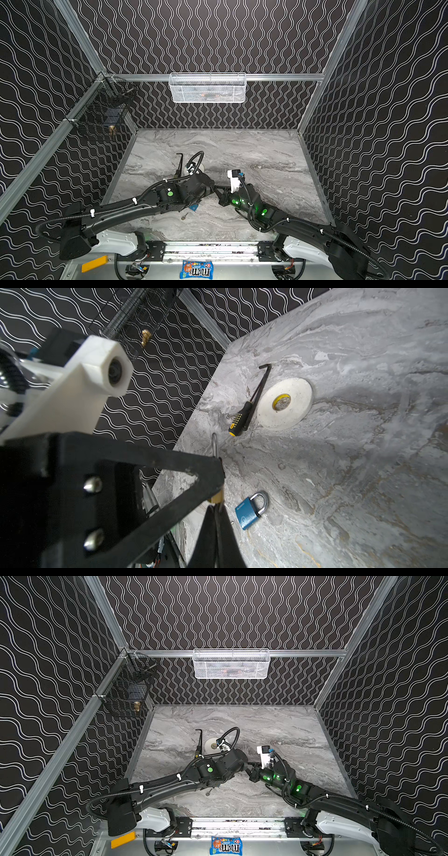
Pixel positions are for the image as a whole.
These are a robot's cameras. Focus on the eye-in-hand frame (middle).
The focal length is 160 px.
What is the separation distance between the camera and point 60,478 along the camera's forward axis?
6.6 cm

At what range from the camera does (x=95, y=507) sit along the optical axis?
68 mm

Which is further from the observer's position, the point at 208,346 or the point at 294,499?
the point at 208,346

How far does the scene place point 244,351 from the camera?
0.605 meters

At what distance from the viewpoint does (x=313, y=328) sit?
0.387m

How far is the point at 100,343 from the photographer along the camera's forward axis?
106 mm

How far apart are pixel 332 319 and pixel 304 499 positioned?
374mm

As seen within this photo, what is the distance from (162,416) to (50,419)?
604mm

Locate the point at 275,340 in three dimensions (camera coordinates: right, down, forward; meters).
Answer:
(0.182, -0.242, 0.483)

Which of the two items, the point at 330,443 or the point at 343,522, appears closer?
the point at 343,522

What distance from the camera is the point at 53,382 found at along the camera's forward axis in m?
0.092

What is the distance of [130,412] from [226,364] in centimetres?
43.0

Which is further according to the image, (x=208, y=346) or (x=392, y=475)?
(x=208, y=346)

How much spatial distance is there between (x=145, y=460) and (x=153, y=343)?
2.219 ft

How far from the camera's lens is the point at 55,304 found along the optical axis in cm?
46.8

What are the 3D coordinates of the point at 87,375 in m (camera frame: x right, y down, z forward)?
(-0.085, -0.030, 0.103)

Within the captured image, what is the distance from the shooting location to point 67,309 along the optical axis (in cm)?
48.3
